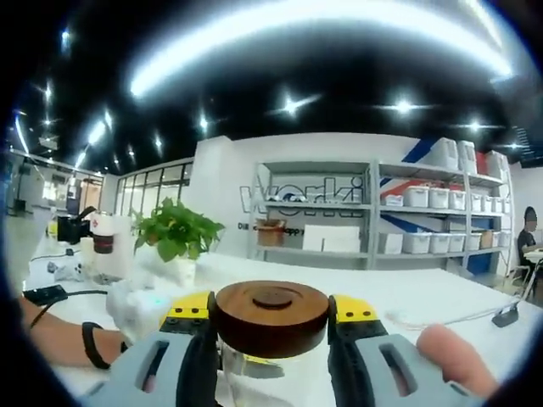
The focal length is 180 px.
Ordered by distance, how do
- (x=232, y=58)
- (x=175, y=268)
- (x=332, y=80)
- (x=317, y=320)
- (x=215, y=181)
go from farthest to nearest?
(x=215, y=181) → (x=332, y=80) → (x=232, y=58) → (x=175, y=268) → (x=317, y=320)

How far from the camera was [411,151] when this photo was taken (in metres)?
2.356

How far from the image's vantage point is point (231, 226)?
9.720 feet

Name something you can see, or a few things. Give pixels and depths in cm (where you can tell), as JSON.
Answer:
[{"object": "lid", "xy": [271, 315], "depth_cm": 8.1}, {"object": "can", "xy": [246, 377]}, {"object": "potted plant", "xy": [174, 242], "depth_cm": 55.4}]

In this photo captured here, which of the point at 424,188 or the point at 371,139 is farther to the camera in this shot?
the point at 371,139

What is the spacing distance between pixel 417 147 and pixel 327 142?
1.661 m

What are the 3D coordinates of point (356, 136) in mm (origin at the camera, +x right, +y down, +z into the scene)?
(1330, -1232, 2682)

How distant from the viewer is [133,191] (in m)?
4.560

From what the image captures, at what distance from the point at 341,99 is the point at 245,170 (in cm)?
201.3

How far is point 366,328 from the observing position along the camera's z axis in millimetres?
60

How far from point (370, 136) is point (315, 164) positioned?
52.00 inches

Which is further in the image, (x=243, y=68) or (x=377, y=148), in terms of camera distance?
(x=377, y=148)

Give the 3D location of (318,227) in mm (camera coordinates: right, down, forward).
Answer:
(457, 208, 2010)

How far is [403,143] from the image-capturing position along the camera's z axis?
2446mm

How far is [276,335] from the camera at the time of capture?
0.072 m

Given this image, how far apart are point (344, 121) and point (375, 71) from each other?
1.186m

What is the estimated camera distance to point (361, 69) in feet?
5.460

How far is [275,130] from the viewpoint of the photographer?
10.259ft
